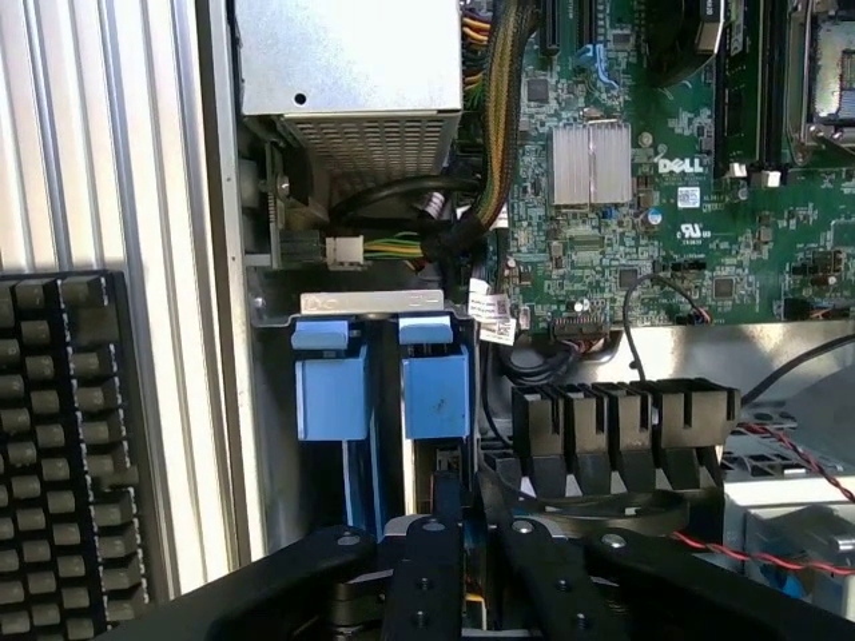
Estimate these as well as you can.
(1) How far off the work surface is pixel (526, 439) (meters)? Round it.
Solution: 0.09
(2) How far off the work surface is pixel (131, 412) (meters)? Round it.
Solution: 0.02
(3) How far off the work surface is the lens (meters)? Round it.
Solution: 0.32
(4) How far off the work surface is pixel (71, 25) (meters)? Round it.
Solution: 0.00
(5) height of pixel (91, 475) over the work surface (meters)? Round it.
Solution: 0.04
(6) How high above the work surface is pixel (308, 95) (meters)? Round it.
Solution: 0.17
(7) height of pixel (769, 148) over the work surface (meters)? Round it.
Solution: 0.02
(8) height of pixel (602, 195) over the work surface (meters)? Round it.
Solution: 0.02
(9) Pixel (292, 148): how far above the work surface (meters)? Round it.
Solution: 0.13
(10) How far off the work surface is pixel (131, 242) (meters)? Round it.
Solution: 0.00
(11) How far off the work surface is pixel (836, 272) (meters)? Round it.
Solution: 0.02
